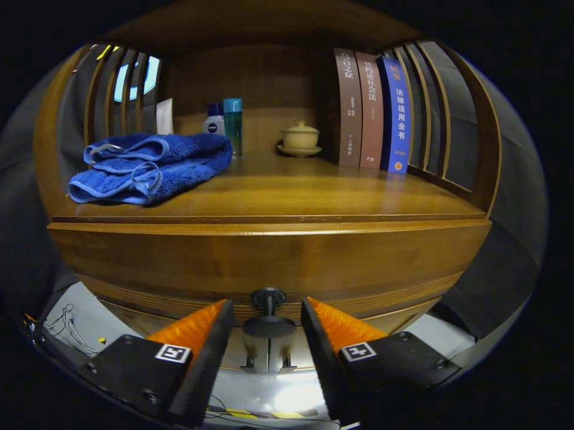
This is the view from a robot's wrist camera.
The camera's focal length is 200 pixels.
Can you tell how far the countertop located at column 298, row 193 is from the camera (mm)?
163 mm
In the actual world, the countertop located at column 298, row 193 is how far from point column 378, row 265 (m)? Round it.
0.09 m
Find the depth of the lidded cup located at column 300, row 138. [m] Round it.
0.34 m
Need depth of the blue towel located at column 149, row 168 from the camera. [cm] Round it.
14 cm
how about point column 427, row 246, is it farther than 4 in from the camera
Yes
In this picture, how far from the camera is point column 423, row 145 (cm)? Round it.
25 cm
